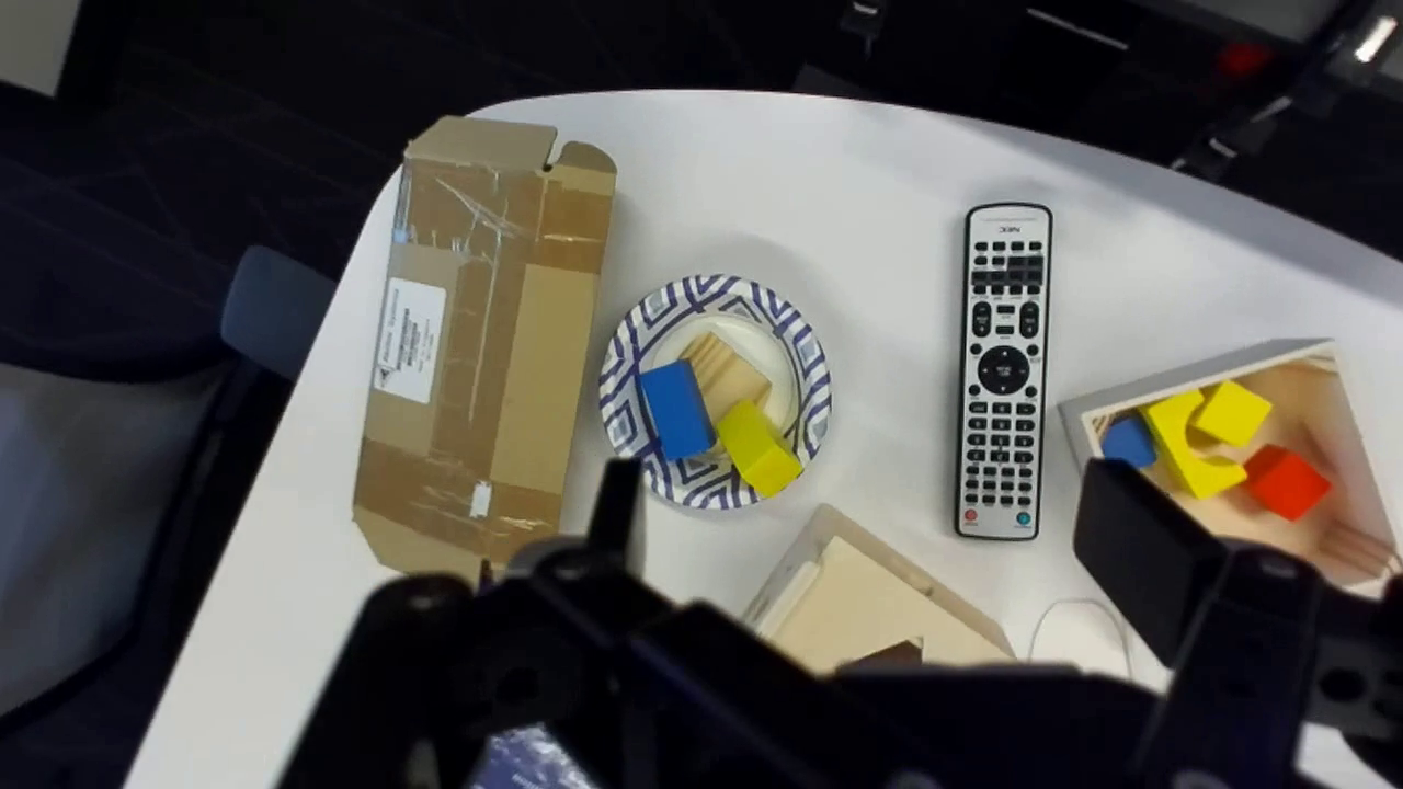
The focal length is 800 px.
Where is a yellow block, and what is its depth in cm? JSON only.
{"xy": [760, 448], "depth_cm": 48.3}
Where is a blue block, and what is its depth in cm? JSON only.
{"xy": [679, 412], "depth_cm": 50.7}
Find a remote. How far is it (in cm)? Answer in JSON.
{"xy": [1003, 373], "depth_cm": 49.0}
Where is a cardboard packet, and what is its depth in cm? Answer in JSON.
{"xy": [483, 361], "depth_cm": 49.3}
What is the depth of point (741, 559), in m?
0.550
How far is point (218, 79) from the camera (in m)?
1.534
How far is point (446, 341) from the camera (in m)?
0.502
